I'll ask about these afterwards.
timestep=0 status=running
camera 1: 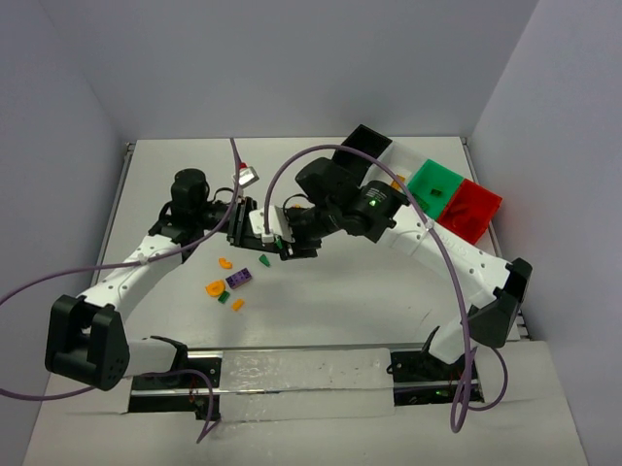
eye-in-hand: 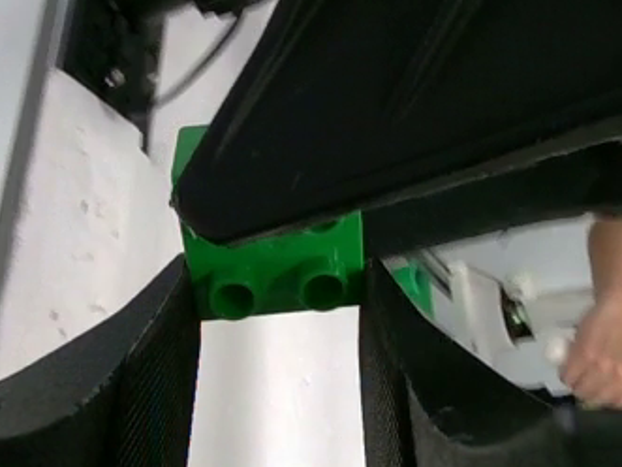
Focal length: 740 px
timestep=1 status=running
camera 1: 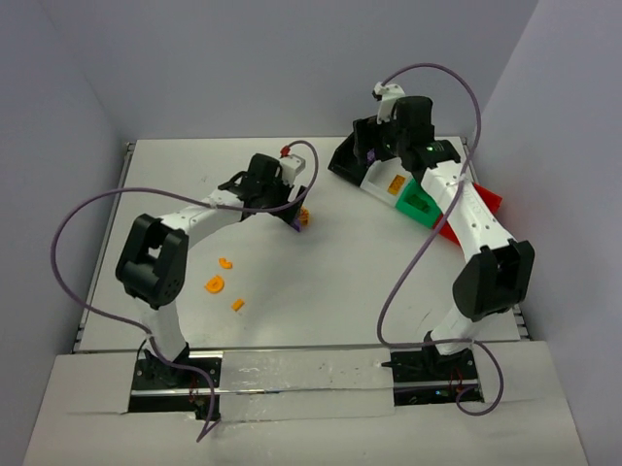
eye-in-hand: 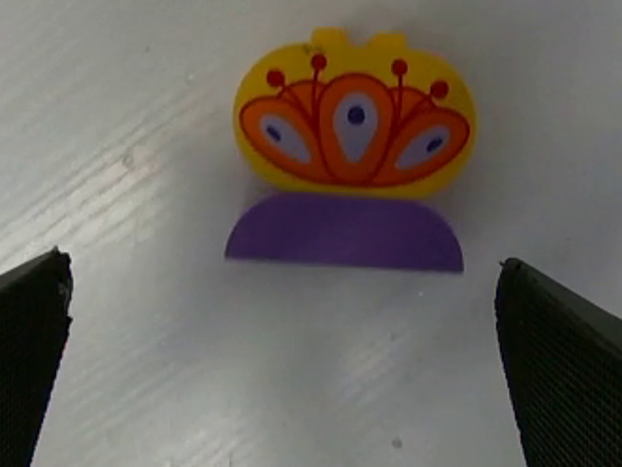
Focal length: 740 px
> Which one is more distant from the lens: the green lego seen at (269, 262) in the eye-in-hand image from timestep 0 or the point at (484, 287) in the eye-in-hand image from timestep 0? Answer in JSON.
{"answer": "point at (484, 287) in the eye-in-hand image from timestep 0"}
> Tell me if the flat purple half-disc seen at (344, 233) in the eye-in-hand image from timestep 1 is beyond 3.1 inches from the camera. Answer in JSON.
{"answer": true}
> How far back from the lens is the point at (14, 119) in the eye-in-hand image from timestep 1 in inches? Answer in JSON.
{"answer_in": 8.5}
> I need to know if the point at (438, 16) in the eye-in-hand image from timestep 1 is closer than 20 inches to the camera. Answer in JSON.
{"answer": true}
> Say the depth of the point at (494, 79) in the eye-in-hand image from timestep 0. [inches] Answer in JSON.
{"answer_in": 4.1}
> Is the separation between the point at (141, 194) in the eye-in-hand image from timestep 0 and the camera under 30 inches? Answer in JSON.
{"answer": true}
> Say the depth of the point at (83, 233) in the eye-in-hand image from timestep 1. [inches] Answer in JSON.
{"answer_in": 8.8}
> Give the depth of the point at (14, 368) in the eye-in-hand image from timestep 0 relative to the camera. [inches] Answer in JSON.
{"answer_in": 16.0}
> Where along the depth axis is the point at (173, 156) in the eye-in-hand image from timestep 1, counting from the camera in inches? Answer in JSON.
{"answer_in": 8.7}
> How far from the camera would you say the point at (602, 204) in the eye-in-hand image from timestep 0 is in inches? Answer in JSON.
{"answer_in": 6.2}
